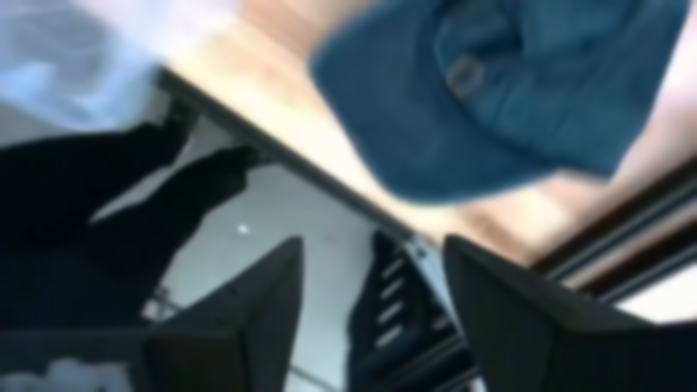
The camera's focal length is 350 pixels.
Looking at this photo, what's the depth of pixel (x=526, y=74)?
0.244 meters
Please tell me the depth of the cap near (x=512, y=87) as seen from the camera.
0.248 meters
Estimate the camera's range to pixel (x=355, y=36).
0.253 meters
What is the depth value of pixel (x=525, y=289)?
0.072 meters
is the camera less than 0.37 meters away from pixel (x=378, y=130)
yes
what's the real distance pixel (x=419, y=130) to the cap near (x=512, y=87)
0.072 meters
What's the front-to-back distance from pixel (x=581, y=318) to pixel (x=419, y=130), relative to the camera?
0.223 meters
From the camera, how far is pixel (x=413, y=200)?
0.313 meters
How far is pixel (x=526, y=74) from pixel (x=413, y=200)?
0.131 meters
